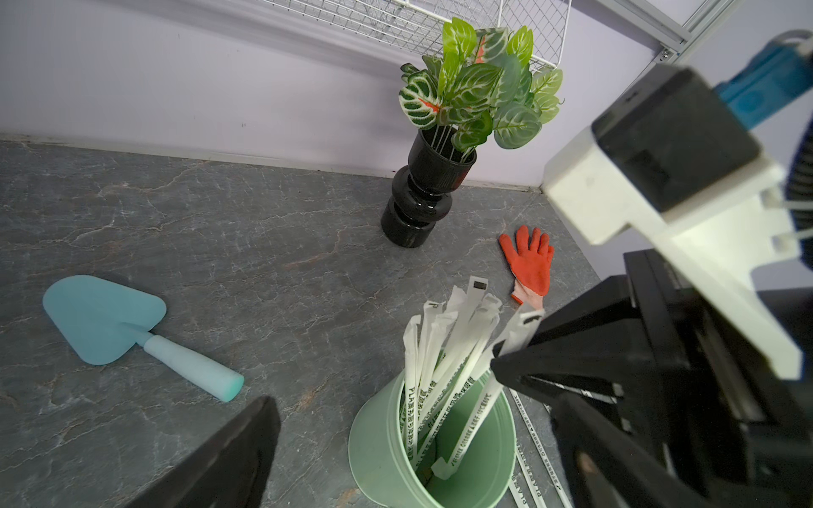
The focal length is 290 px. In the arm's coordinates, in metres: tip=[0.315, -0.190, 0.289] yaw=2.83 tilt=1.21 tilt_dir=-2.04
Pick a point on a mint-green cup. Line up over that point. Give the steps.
Mint-green cup: pixel (472, 482)
Spot straight below the gripper: (306, 480)
Gap right in the picture ≈ 0.119 m
Gap up in the picture ≈ -0.006 m
Picture right, in the arm's axes = (cos(yaw), sin(yaw)) = (cos(2.83), sin(2.83)) = (-0.952, 0.307)
Picture up, in the arm's axes = (-sin(yaw), cos(yaw)) = (-0.307, -0.952)
Move = gap right × picture right + gap up × picture up = 0.119 × (-0.952, 0.307) + (-0.006) × (-0.307, -0.952) = (-0.111, 0.042) m
Goal = tip + move = (0.315, -0.190) + (-0.111, 0.042) = (0.204, -0.148) m
Length of the move = √((-0.111)² + 0.042²) = 0.119 m
Lined up to begin with (within 0.02 m)? 0.119 ≥ 0.02, so no
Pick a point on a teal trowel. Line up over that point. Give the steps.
Teal trowel: pixel (106, 316)
Spot straight below the gripper: (306, 480)
Gap right in the picture ≈ -0.229 m
Gap up in the picture ≈ 0.121 m
Picture right, in the arm's axes = (cos(yaw), sin(yaw)) = (cos(2.83), sin(2.83)) = (-0.952, 0.307)
Picture up, in the arm's axes = (-sin(yaw), cos(yaw)) = (-0.307, -0.952)
Move = gap right × picture right + gap up × picture up = -0.229 × (-0.952, 0.307) + 0.121 × (-0.307, -0.952) = (0.181, -0.185) m
Goal = tip + move = (0.315, -0.190) + (0.181, -0.185) = (0.496, -0.375) m
Length of the move = √(0.181² + (-0.185)²) = 0.259 m
Lined up to begin with (within 0.02 m)? 0.259 ≥ 0.02, so no
